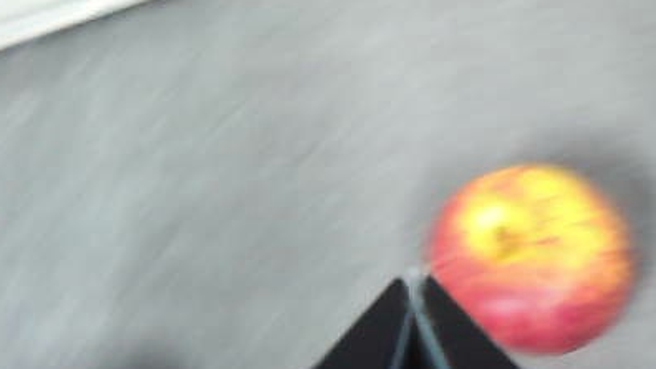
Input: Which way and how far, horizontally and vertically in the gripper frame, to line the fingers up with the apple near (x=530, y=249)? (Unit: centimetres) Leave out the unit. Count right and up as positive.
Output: 4.2, -6.1
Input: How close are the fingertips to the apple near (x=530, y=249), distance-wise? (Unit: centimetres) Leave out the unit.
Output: 14.9
